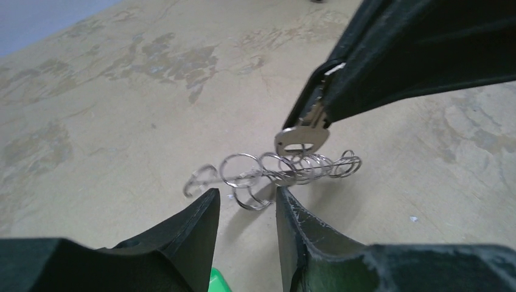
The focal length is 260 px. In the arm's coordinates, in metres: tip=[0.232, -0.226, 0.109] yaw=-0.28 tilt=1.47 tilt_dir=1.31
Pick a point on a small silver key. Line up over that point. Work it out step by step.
Small silver key: at (300, 140)
Spot straight below the gripper: (264, 243)
Error right in the image ≈ 0.029 m
Error up in the image ≈ 0.005 m
Image right, in the arm's axes = (cos(yaw), sin(yaw)) = (cos(-0.28), sin(-0.28)) = (0.961, -0.276)
Image up, in the arm's axes = (-sin(yaw), cos(yaw)) = (0.276, 0.961)
Move = error right × image right + error up × image up = 0.029 × (0.961, -0.276) + 0.005 × (0.276, 0.961) = (0.029, -0.003) m
New position = tip + move = (0.232, -0.226) + (0.029, -0.003) = (0.261, -0.229) m
Length of the move = √(0.029² + (-0.003)²) = 0.029 m
Lined up before moving (within 0.02 m)? 0.029 ≥ 0.02, so no
